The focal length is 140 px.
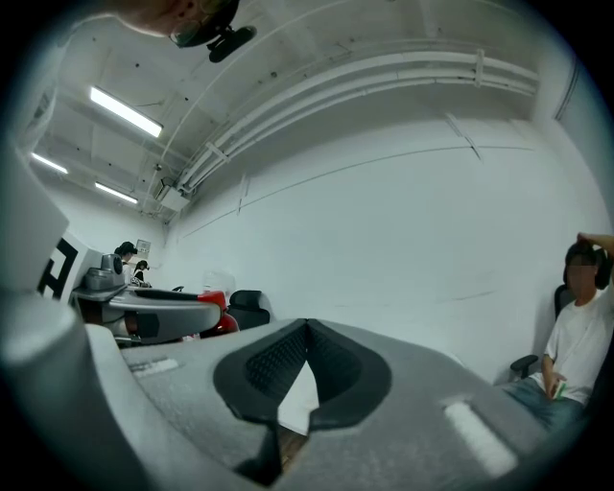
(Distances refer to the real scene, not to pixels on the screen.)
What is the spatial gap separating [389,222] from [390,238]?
0.105 m

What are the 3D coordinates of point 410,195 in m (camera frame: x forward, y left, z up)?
(0.836, -0.693, 0.343)

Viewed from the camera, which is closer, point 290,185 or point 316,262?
point 316,262

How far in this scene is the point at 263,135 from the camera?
4.264 feet

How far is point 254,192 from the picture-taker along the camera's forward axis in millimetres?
1646

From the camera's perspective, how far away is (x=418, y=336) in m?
0.618

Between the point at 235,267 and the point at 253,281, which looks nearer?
the point at 253,281

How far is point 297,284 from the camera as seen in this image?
1.055 metres

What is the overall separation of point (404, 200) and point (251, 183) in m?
1.720

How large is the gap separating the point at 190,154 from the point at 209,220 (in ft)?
5.469

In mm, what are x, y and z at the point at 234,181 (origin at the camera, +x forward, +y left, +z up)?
(1986, 1138, 986)

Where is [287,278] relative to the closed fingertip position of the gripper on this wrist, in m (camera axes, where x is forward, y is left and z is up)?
(1.000, 0.157, -0.206)

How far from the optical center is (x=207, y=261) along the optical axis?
1.756m

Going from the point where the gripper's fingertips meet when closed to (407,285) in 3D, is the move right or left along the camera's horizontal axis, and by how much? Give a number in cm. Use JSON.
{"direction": "right", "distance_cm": 58.1}

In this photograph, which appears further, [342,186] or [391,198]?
[342,186]

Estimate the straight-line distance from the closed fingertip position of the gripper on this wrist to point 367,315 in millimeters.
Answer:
857

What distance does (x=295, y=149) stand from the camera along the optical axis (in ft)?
5.052

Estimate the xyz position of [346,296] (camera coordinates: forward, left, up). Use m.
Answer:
(0.877, -0.246, -0.328)

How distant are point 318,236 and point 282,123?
3.977ft

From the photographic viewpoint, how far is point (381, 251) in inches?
33.45

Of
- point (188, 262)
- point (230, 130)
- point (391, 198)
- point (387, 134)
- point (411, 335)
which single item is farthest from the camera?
point (188, 262)

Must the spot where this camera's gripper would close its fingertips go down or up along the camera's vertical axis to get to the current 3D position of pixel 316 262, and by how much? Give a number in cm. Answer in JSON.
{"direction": "down", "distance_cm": 6.9}

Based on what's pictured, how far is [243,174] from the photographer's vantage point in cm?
188.2

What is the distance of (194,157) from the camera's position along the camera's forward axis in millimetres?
1863

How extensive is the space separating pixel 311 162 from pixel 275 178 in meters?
0.445

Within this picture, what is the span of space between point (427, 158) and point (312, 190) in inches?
38.49

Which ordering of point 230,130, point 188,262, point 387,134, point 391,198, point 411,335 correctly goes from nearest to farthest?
point 411,335, point 391,198, point 387,134, point 230,130, point 188,262
